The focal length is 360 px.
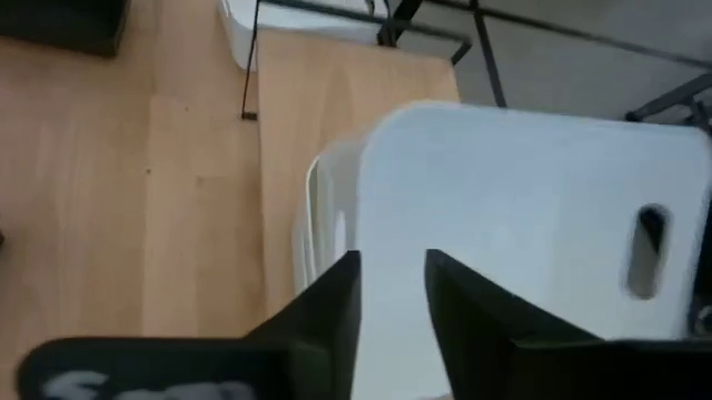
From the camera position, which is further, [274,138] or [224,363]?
[274,138]

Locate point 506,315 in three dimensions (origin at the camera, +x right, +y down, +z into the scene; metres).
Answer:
(0.027, 0.021, 0.066)

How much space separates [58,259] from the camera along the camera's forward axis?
32.6 cm

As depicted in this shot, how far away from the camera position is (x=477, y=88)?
1.936 metres

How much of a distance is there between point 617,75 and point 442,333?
3198 millimetres

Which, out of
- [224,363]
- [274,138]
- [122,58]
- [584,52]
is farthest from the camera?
[584,52]

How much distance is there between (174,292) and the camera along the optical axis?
0.351m

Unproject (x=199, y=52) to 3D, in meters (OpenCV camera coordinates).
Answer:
(-0.197, -0.186, 0.442)

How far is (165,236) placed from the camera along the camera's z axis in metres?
0.364

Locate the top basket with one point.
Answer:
(523, 211)

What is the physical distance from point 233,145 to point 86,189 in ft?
0.494

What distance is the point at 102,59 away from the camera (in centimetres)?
39.6

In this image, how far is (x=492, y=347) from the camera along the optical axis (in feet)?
0.209

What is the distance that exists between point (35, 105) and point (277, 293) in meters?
0.335

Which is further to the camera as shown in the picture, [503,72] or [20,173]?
[503,72]

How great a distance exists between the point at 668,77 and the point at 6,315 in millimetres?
3826

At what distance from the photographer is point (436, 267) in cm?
9.4

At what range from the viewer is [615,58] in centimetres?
260.3
